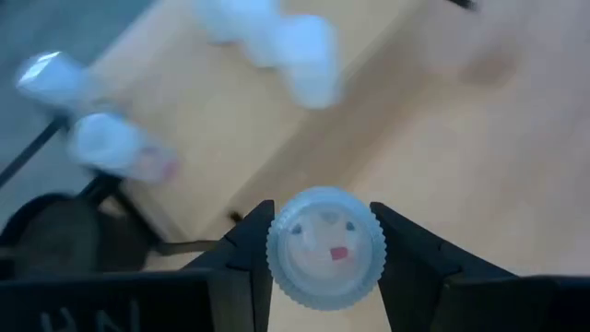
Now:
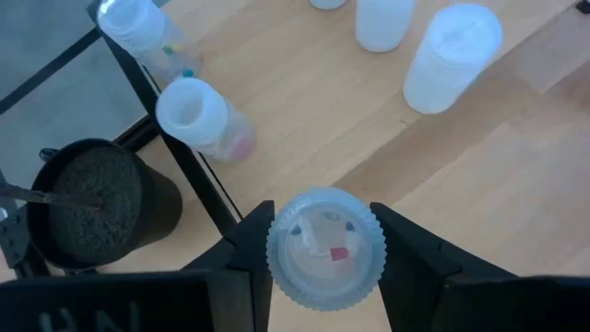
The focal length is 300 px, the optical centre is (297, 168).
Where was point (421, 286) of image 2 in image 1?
on the gripper
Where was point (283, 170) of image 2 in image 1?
[206, 180]
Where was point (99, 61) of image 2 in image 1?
hidden
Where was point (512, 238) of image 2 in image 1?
[448, 208]
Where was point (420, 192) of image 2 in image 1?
[360, 185]
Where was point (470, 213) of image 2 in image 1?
[407, 194]
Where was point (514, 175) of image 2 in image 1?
[438, 152]
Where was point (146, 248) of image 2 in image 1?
hidden
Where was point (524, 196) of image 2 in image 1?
[450, 169]
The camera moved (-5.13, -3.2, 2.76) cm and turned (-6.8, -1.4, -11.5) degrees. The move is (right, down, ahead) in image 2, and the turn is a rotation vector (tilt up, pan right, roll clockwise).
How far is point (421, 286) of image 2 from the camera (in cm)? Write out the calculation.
Same point in image 1: it moves with the camera, so can't triangulate
Depth by eye: about 7.2 cm
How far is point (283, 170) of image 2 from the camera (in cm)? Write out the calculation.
Same point in image 1: (206, 180)
Lens distortion: small
Corrected for the turn = (206, 180) rotated by (6.8, 1.4, 11.5) degrees = (216, 127)
Disparity in x = 216 - 283 = -67 px
Pixels from centre = 216 - 297 = -81 px
Depth = (focal length * move right - pixels from centre * move ahead) / disparity = (300 * (-5.13) - (-81) * 2.76) / (-67) = (-1539 - (-223.56)) / (-67) = -1315.44 / (-67) = 19.6 cm
